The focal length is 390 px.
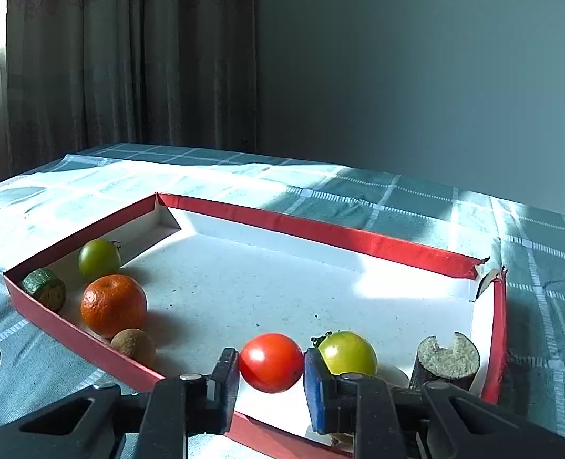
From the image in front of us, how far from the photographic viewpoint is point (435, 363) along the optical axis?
0.582ft

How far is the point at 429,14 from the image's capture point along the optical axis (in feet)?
3.003

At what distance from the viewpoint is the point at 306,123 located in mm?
1272

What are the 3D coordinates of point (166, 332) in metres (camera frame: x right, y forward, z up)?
(-0.075, 0.243, -0.066)

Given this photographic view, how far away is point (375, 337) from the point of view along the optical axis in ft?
0.803

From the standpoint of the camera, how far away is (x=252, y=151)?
1428mm

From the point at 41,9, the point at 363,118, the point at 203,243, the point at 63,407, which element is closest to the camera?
the point at 63,407

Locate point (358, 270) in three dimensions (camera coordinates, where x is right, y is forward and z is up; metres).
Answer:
(0.061, 0.311, -0.032)

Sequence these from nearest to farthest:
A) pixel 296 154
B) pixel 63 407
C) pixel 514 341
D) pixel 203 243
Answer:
pixel 63 407 → pixel 514 341 → pixel 203 243 → pixel 296 154

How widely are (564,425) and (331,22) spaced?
1.205 metres

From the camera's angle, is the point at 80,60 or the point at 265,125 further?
the point at 265,125

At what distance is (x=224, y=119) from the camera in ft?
4.303

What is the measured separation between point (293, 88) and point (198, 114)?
0.325m

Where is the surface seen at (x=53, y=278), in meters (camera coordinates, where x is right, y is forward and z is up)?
(-0.160, 0.242, -0.032)

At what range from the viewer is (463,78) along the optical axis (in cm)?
92.0

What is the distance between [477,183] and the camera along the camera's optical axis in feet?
3.249

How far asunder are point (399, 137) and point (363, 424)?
1118 mm

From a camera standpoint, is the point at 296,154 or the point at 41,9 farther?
the point at 296,154

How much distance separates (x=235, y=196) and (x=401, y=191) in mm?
223

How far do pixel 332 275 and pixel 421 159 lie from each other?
2.884ft

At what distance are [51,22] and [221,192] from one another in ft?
2.575

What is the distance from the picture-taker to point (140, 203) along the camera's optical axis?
0.366 meters
